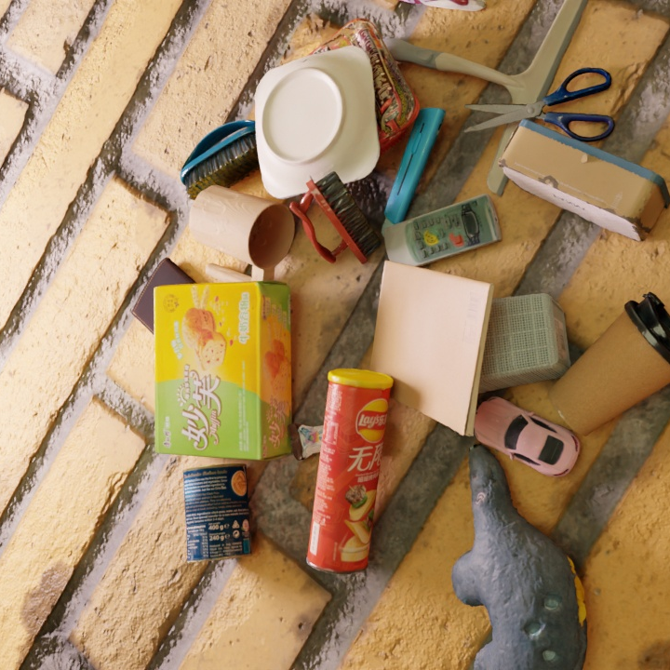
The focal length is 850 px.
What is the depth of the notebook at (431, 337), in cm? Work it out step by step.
Opposite edges: (439, 271), (419, 412)
Real size ≈ 15.0 cm
Size in pixels = √((439 − 419)² + (412 − 271)²) = 142 px
Distance from the camera = focal length × real size / size in pixels = 850 × 15.0 / 142 = 89.8 cm
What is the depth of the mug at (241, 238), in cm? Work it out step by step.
Opposite edges: (194, 199), (287, 255)
Real size ≈ 13.6 cm
Size in pixels = √((287 − 194)² + (255 − 199)²) = 109 px
Distance from the camera = focal length × real size / size in pixels = 850 × 13.6 / 109 = 106.1 cm
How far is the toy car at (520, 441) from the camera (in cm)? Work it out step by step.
Opposite edges: (476, 411), (576, 461)
Real size ≈ 11.8 cm
Size in pixels = √((576 − 476)² + (461 − 411)²) = 112 px
Distance from the camera = focal length × real size / size in pixels = 850 × 11.8 / 112 = 89.6 cm
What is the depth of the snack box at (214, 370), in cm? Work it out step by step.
Opposite edges: (222, 283), (222, 458)
Real size ≈ 21.1 cm
Size in pixels = 458 − 283 = 175 px
Distance from the camera = focal length × real size / size in pixels = 850 × 21.1 / 175 = 102.5 cm
